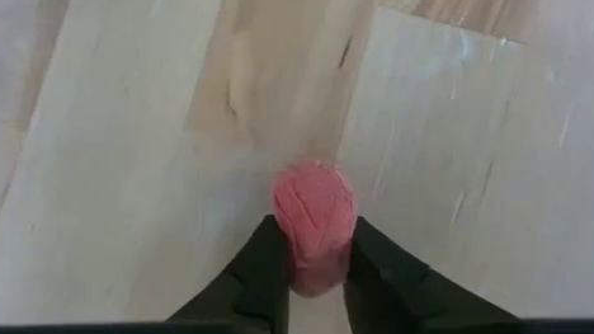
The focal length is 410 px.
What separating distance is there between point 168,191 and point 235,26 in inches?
1.92

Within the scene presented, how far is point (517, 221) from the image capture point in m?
0.11

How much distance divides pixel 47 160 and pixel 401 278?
9.7 centimetres

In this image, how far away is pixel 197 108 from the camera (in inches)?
4.41

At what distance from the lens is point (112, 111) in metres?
0.11

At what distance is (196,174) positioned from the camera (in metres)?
0.11

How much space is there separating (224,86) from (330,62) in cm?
3.0

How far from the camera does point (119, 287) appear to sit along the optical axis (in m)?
0.11

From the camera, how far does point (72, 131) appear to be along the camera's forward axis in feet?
0.37

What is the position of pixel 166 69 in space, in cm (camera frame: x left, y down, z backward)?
(3.6, -2.7, -11.3)

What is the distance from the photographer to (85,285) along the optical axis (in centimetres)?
10.9

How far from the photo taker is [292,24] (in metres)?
0.11

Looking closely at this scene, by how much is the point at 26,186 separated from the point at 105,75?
37 mm

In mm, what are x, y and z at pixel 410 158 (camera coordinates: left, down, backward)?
(-30, -2, -111)

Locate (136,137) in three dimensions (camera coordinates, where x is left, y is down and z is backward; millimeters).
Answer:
(44, -8, -112)

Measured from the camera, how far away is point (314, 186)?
0.316 ft

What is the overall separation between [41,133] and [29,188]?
1.5 centimetres

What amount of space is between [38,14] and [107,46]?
22mm
